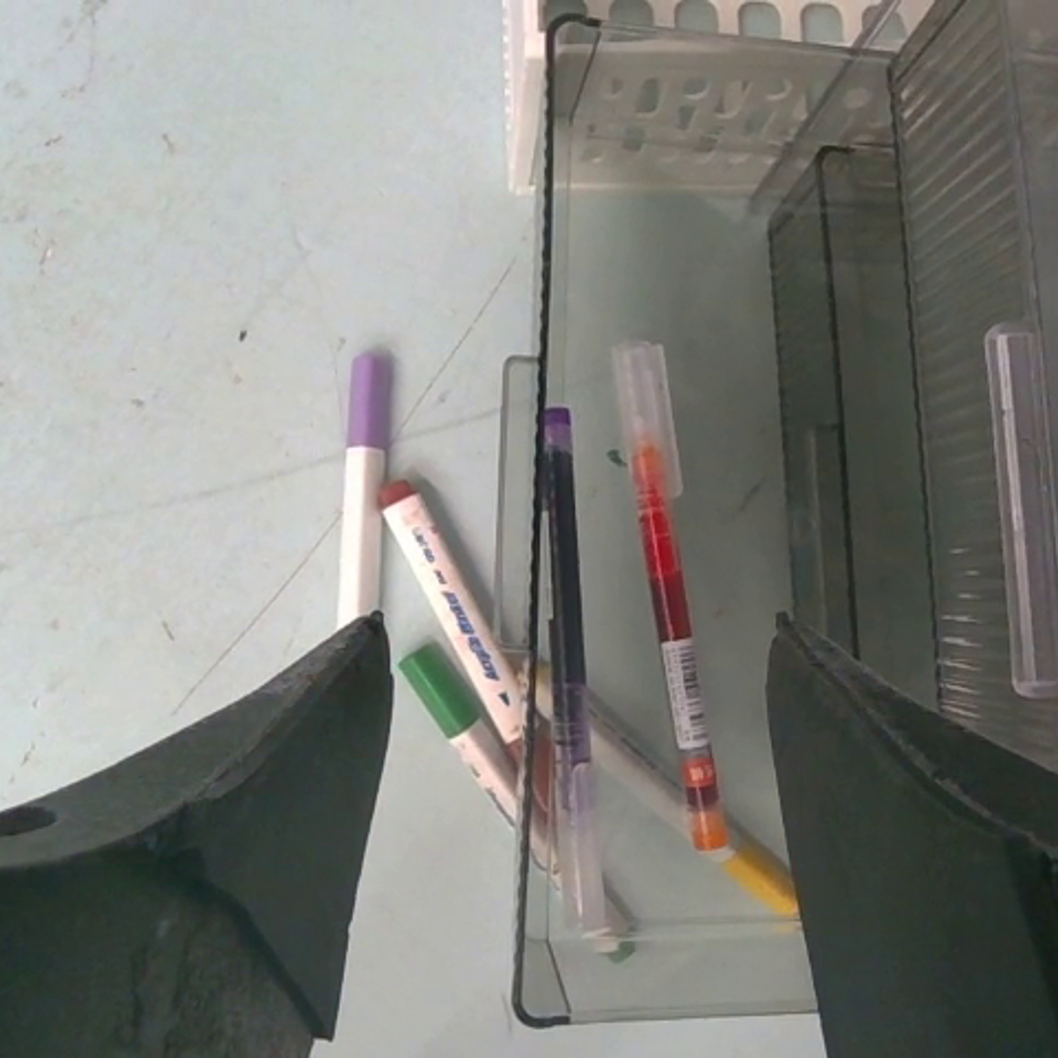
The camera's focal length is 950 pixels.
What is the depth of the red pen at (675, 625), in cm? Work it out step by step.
True size ≈ 14.2 cm
Edge pixels: (636, 345), (707, 851)
Size in the image = √((707 − 636)² + (851 − 345)²) = 511 px
Distance = focal length × true size / size in the image = 950 × 14.2 / 511 = 26.4 cm
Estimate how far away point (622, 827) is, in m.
0.320
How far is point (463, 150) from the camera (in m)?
0.333
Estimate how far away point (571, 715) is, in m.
0.261
